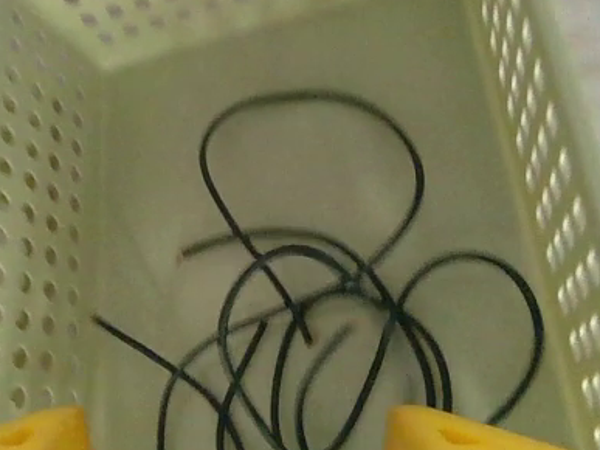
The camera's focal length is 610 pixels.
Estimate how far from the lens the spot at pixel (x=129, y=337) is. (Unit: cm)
Close to 27.2cm.
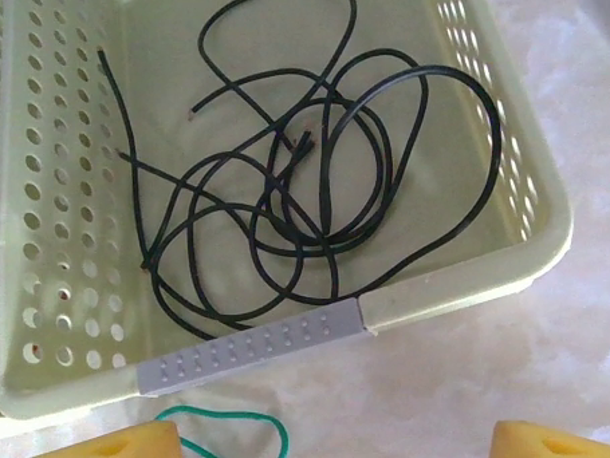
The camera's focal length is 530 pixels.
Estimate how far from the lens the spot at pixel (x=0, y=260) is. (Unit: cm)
Close to 21.7cm.
